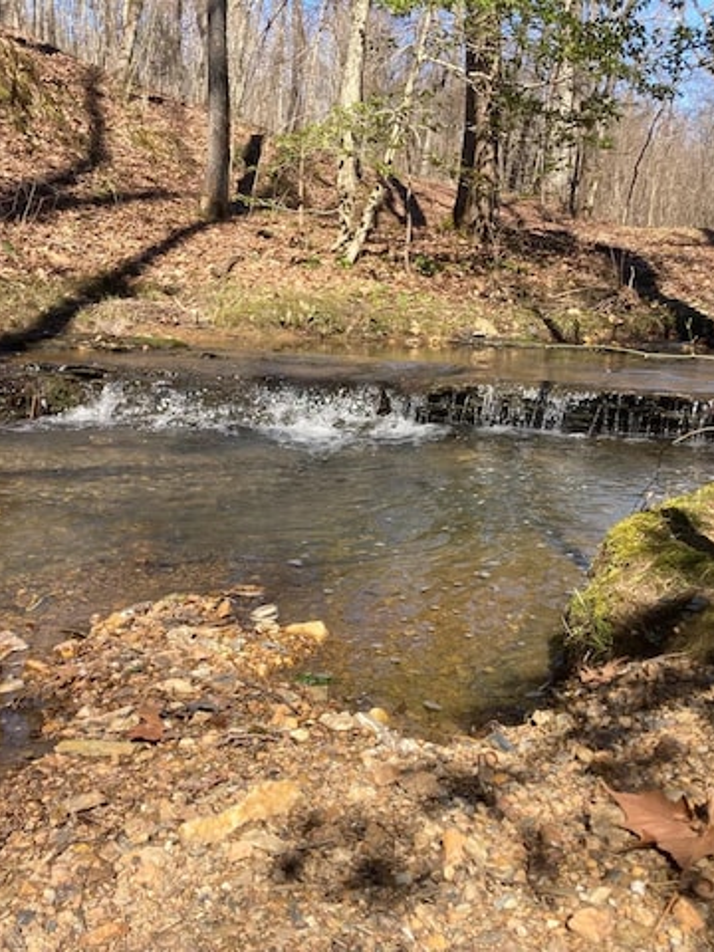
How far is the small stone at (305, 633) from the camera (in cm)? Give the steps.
Endpoints: (283, 627), (328, 637)
Actual span ~ 25.3 cm
Span in pixels = sqrt((328 - 283)**2 + (637 - 627)**2) = 46 px
Focal length ~ 840 px
Depth = focal length * actual span / span in pixels = 840 * 25.3 / 46 = 462.0 cm
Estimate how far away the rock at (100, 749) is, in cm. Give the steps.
Endpoints: (53, 747), (136, 749)
Actual span ~ 31.8 cm
Span in pixels = sqrt((136 - 53)**2 + (749 - 747)**2) = 83 px
Depth = focal length * actual span / span in pixels = 840 * 31.8 / 83 = 321.8 cm
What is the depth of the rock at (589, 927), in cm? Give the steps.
Endpoints: (566, 924), (612, 924)
Actual span ~ 12.4 cm
Span in pixels = 612 - 566 = 46 px
Depth = focal length * actual span / span in pixels = 840 * 12.4 / 46 = 226.4 cm
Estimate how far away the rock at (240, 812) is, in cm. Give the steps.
Endpoints: (179, 837), (300, 787)
Actual span ~ 41.8 cm
Span in pixels = sqrt((300 - 179)**2 + (837 - 787)**2) = 131 px
Depth = focal length * actual span / span in pixels = 840 * 41.8 / 131 = 268.0 cm
